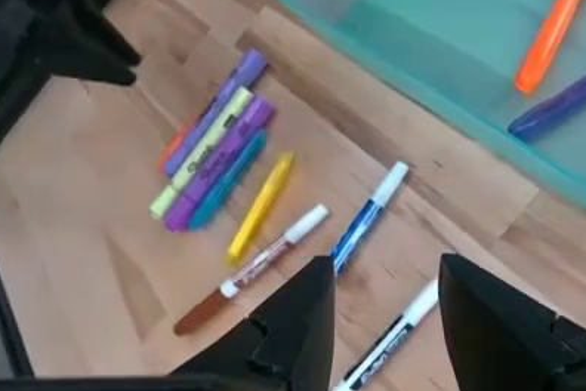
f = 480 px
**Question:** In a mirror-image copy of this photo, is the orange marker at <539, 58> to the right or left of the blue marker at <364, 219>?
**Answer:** left

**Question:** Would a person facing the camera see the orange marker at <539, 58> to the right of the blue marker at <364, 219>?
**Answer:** no

